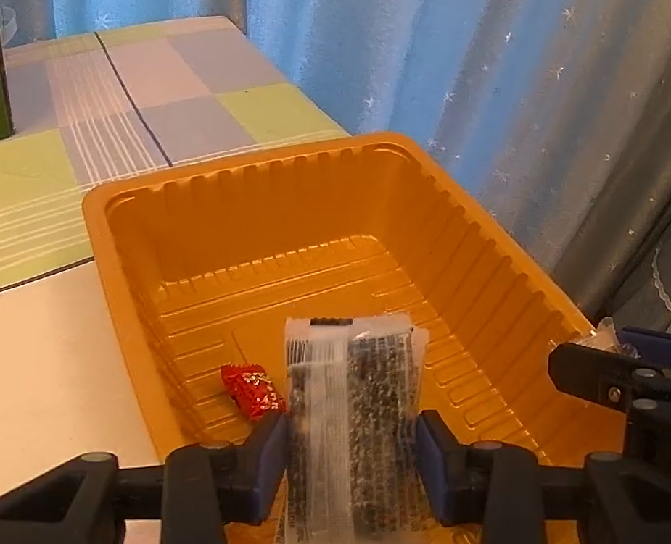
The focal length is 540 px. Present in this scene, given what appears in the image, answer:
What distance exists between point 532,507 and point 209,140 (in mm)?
409

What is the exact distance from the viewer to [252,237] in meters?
0.337

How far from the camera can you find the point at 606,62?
2.776 ft

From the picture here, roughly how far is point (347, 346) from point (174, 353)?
0.519 ft

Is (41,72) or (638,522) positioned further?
(41,72)

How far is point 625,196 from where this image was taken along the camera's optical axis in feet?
3.720

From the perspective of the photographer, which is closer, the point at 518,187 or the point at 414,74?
the point at 414,74

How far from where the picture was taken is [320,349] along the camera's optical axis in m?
0.161

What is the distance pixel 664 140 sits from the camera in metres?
1.012

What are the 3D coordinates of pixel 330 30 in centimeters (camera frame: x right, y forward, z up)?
(-1.0, 77.5, 37.2)

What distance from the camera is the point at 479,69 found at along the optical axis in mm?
890

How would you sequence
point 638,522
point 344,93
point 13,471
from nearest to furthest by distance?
point 638,522
point 13,471
point 344,93

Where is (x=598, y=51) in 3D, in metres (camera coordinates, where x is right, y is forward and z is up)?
(0.469, 0.840, 0.404)

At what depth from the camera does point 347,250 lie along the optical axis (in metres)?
0.367

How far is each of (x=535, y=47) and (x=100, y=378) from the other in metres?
0.887

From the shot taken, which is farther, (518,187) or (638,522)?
(518,187)

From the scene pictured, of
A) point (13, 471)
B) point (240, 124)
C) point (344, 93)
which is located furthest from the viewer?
point (344, 93)

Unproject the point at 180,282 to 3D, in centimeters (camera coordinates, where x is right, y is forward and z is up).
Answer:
(-9.5, 32.4, -0.6)

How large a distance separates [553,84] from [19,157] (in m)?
0.883

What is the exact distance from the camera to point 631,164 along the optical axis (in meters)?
1.083

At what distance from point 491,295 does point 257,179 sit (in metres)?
0.153

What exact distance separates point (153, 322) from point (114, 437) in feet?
0.209

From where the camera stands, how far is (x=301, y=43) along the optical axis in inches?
31.34
